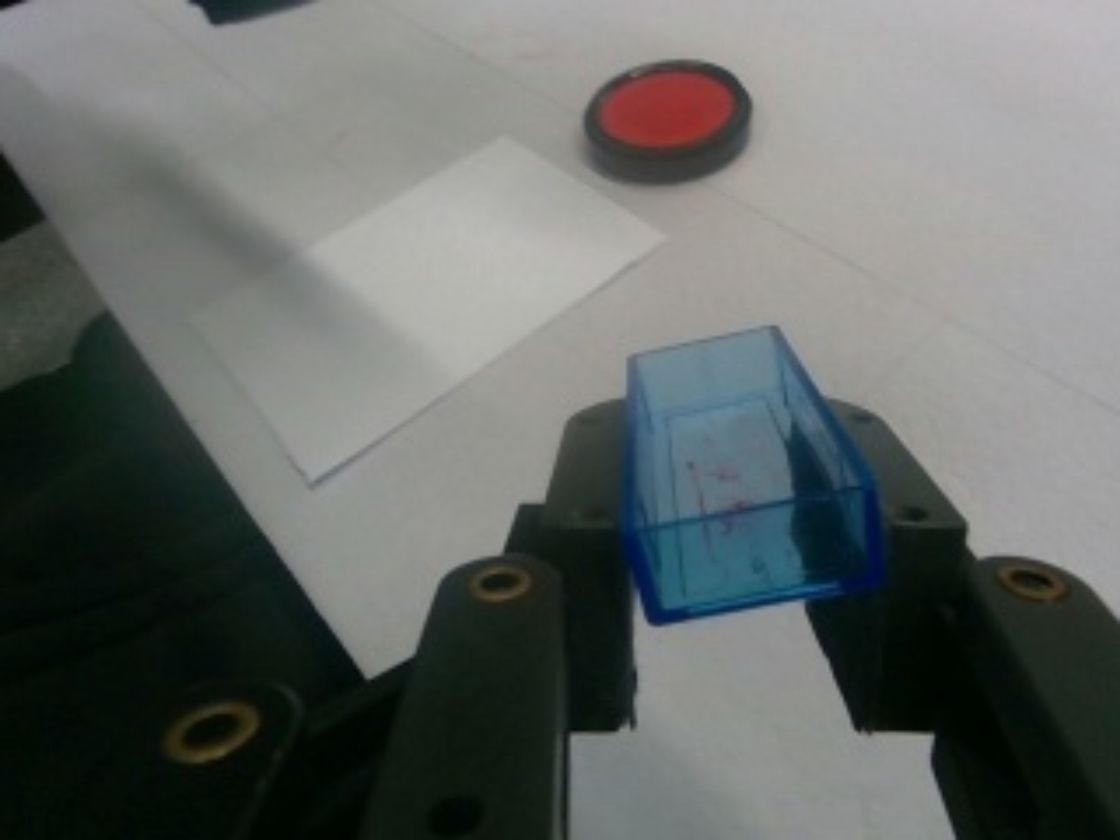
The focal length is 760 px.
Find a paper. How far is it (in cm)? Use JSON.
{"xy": [348, 341], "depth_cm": 26.8}
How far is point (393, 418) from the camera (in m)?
0.245
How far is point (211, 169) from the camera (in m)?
0.339
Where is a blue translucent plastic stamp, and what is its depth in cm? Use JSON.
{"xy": [750, 530], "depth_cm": 7.5}
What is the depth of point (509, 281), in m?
0.277
